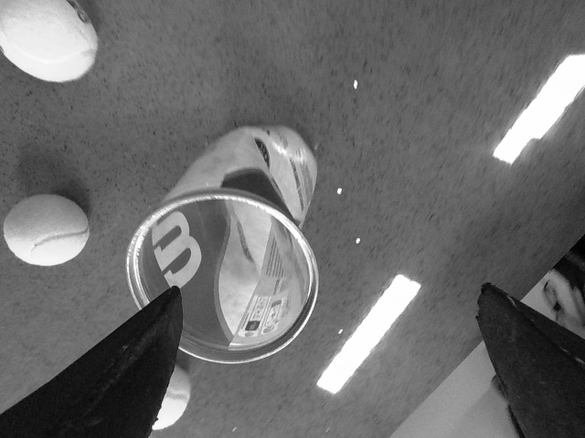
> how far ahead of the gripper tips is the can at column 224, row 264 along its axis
Around 5.7 cm.
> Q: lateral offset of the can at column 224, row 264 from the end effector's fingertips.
Left: 3.9 cm.
